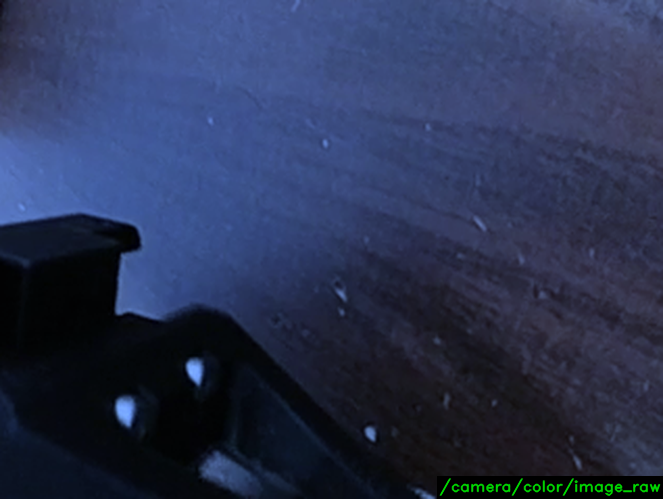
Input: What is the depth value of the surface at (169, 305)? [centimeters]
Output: about 19.1 centimeters
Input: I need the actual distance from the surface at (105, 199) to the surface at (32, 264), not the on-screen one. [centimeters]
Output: about 13.6 centimeters
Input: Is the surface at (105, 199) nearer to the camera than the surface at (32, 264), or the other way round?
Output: the surface at (32, 264)
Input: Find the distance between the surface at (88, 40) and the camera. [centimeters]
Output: about 24.5 centimeters
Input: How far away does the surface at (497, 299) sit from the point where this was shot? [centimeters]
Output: about 10.9 centimeters
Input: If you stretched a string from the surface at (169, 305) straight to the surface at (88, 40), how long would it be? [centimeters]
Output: about 11.7 centimeters
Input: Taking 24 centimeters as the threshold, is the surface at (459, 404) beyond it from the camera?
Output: nope
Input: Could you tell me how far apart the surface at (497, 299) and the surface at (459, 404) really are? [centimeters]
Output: about 1.9 centimeters
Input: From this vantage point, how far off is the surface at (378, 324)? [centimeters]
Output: about 13.0 centimeters
